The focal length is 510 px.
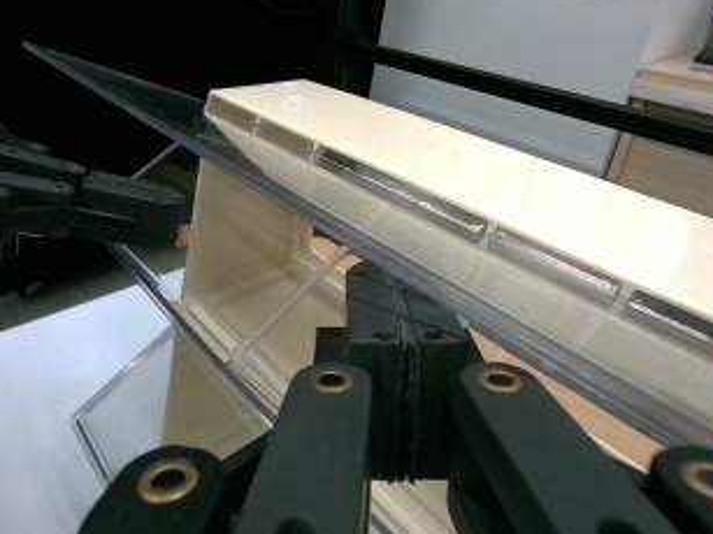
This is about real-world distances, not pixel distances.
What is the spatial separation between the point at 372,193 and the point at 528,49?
1.231 meters

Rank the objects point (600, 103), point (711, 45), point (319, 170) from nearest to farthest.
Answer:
1. point (319, 170)
2. point (600, 103)
3. point (711, 45)

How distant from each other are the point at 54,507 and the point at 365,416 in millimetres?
356

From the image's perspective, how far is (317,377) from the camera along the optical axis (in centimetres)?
7.4

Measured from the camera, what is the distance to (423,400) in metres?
0.084

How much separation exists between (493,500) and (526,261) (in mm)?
92

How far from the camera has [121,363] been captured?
0.438 m

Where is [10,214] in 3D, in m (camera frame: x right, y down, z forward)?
(-0.125, -0.019, 0.177)

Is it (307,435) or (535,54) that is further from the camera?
(535,54)

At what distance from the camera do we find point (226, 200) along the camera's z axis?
234 millimetres

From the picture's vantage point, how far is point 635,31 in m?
1.076

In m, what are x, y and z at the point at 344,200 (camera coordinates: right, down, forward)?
(-0.004, -0.024, 0.179)

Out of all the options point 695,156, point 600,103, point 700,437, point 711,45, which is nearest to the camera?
point 700,437

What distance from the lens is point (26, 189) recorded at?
0.606 ft

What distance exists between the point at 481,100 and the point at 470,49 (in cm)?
14.1

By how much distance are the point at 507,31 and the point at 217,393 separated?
1211mm

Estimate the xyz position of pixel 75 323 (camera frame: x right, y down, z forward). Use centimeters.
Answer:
(-27.2, 5.5, 47.8)

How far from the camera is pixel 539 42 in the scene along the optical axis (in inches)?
47.57

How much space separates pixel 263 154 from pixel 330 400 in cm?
15.8

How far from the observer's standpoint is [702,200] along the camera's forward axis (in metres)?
1.154

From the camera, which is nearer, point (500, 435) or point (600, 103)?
point (500, 435)

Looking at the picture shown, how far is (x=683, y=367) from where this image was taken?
3.85 inches

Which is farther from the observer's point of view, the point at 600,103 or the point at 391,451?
the point at 600,103
